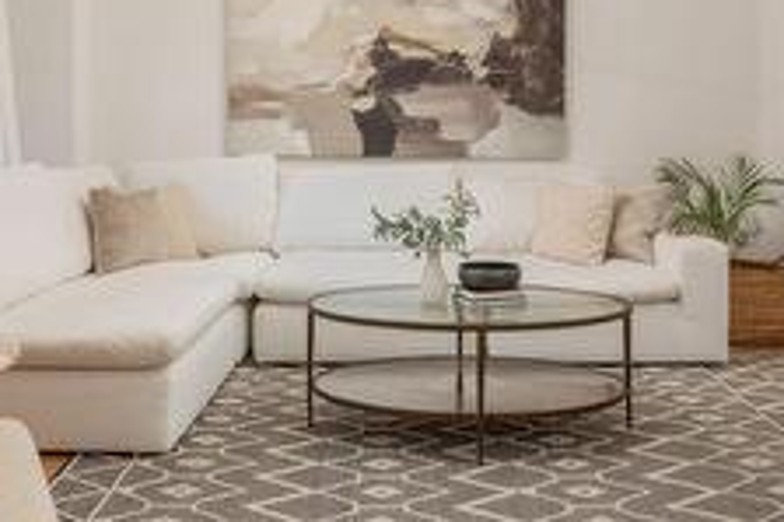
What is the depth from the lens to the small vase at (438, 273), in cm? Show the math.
Edge pixels: (435, 248), (438, 304)
True size across the view: about 21.8 cm
Size in the image = sqrt((438 - 435)^2 + (304 - 248)^2) = 56 px
Focal length: about 980 px
Distance = focal length * true size / size in the image = 980 * 21.8 / 56 = 381.5 cm
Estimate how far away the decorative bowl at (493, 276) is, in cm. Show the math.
Edge pixels: (457, 276), (522, 276)
True size across the view: about 25.6 cm
Size in the image = 522 - 457 = 65 px
Distance = focal length * true size / size in the image = 980 * 25.6 / 65 = 386.0 cm
